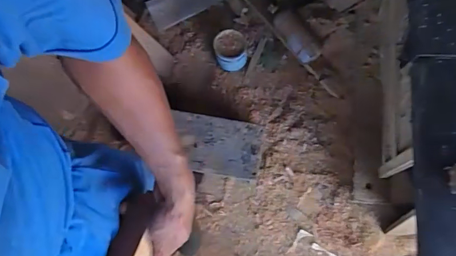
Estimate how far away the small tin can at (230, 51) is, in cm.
136.1
